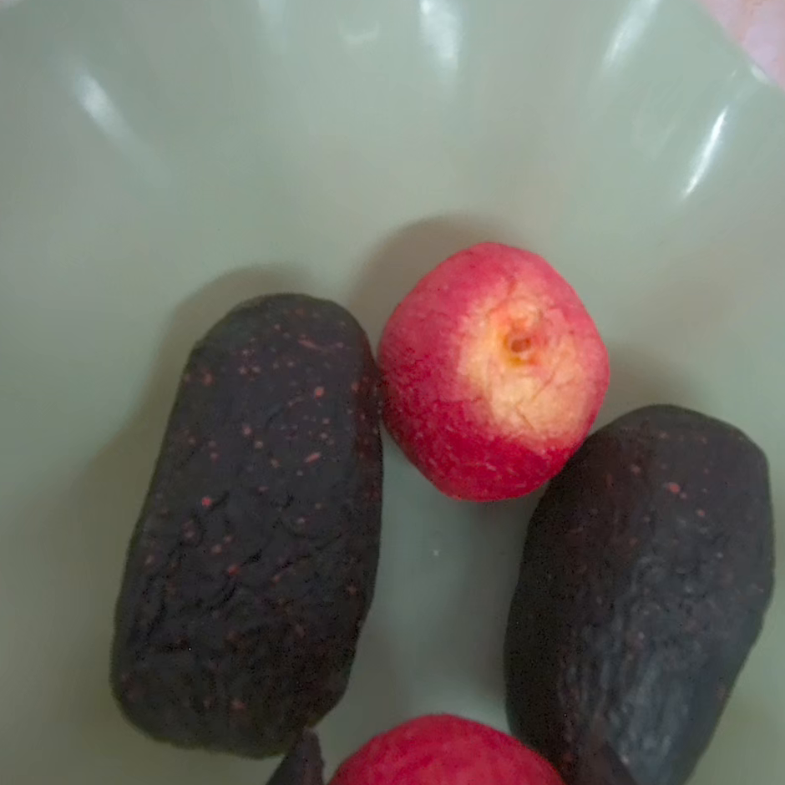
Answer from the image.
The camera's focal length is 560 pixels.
Camera distance of the red fruit at (494,356) in millimetres? No need to be exact. Leave out the unit. Answer: 111
From this photo, how wide is the red fruit at (494,356) in millimetres? No need to be exact. Leave out the unit. Answer: 48
